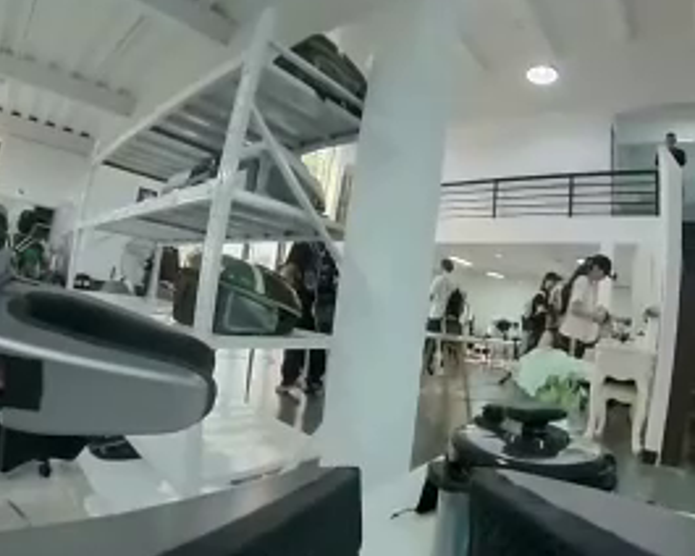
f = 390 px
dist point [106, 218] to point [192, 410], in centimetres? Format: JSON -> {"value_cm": 214}
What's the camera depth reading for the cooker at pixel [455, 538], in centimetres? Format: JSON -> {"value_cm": 47}
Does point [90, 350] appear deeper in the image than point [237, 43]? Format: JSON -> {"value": false}
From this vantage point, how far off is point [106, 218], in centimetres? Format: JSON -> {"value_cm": 191}
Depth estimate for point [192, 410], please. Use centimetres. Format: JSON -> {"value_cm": 15}
